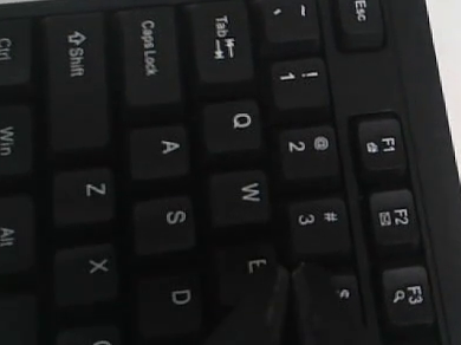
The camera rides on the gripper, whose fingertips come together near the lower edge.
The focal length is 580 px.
[INFO] the keyboard located at (123, 156) distance along gripper axis: 3.8 centimetres
[INFO] wrist frame vert delta from the tool axis to the keyboard located at (123, 156): up: 2.7 centimetres
[INFO] the keyboard located at (123, 156) left-right relation to gripper: left
